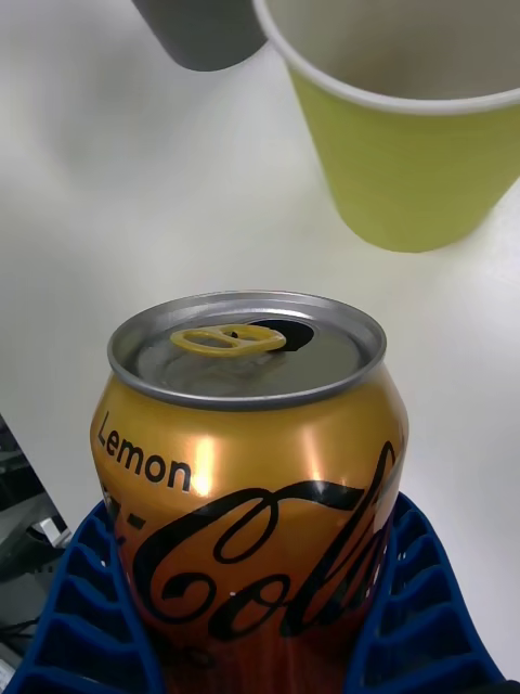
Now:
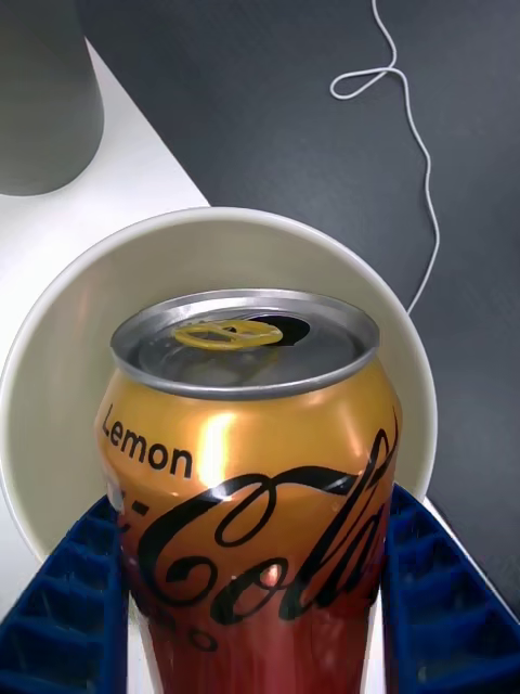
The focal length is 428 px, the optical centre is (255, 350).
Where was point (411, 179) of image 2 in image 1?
out of view
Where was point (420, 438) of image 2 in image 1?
out of view
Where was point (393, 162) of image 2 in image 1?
out of view
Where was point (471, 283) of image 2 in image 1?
out of view
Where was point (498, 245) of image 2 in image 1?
out of view
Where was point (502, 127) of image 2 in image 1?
out of view
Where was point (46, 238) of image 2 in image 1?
[241, 103]
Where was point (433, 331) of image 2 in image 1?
out of view
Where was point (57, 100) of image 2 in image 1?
out of view
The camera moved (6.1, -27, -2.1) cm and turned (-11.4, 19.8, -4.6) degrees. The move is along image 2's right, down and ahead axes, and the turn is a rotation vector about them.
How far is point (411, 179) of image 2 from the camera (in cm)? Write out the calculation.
Same point in image 1: out of view, so can't triangulate
Depth ~ 115.0 cm
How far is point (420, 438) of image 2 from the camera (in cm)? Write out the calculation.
Same point in image 1: out of view, so can't triangulate
Depth ~ 21.4 cm
